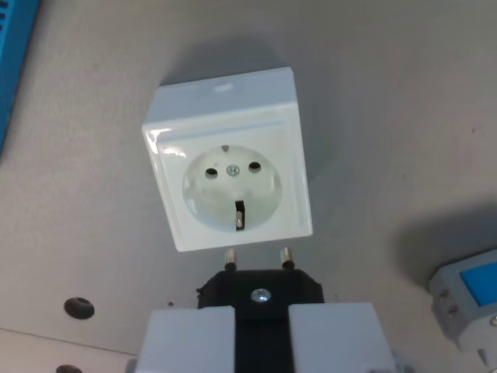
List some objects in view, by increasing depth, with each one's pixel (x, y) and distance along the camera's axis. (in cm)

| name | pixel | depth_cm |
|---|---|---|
| blue plastic crate | [17, 17] | 18.4 |
| white power socket | [226, 153] | 19.7 |
| gray connector housing | [461, 318] | 23.9 |

